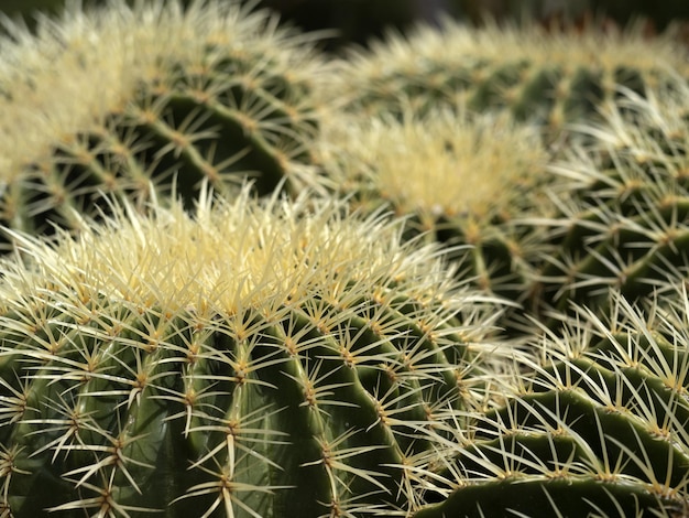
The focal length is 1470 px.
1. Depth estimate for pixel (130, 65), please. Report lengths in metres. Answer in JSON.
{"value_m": 1.295}
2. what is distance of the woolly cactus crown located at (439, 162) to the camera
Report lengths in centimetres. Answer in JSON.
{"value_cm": 126.7}
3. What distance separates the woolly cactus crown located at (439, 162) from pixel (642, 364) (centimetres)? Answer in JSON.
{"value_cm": 33.5}
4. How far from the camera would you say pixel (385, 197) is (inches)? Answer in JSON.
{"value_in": 48.9}
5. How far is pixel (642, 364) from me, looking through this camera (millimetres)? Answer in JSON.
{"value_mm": 995}
